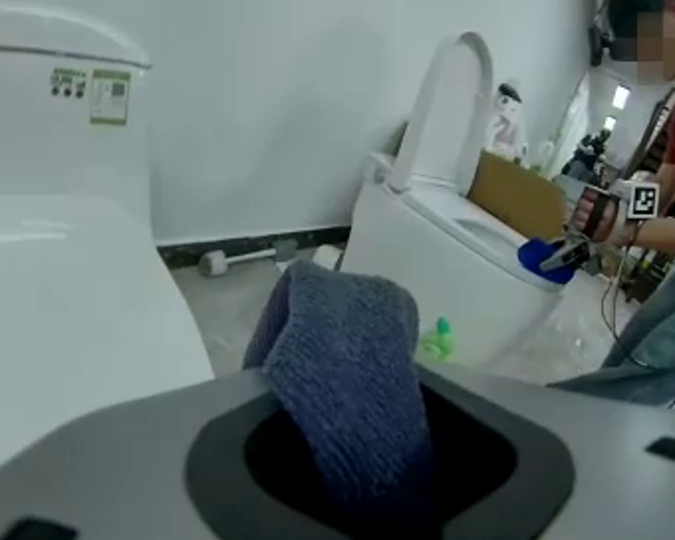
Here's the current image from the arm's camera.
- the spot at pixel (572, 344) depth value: 128.3 centimetres
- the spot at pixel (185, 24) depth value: 50.1 centimetres
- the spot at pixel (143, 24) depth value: 45.0 centimetres
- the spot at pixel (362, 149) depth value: 114.1 centimetres
